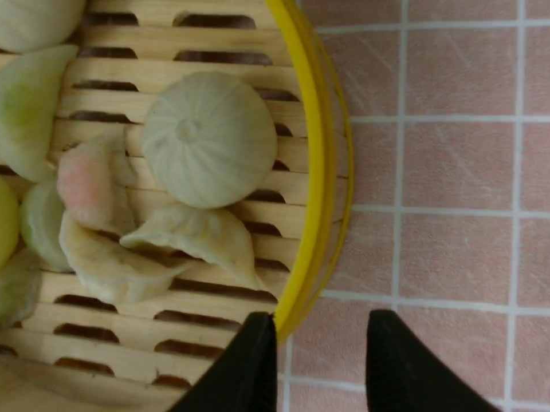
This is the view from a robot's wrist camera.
How much distance separates the camera from the spot at (287, 375)? Answer in a sentence. Answer: That's 0.249 metres.
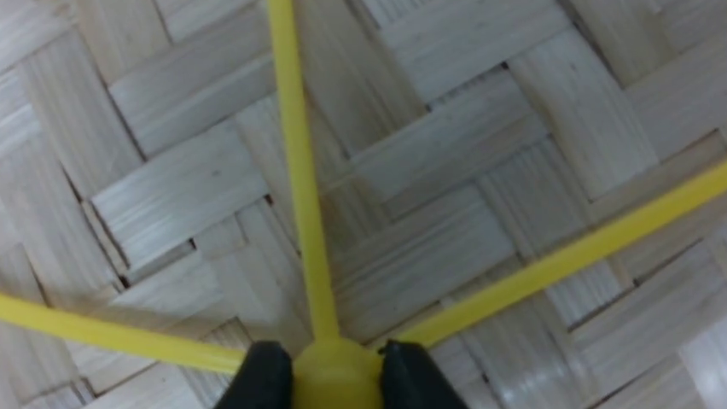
How much distance separates the camera from the spot at (624, 125)? Answer in a sentence. Answer: That's 0.121 metres.
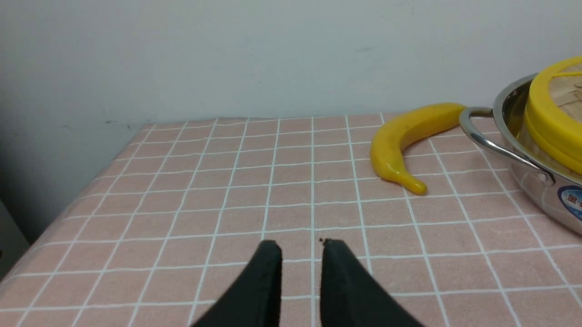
How much distance separates the camera from the spot at (215, 182)? Answer in a sentence. Answer: That's 0.464 metres.
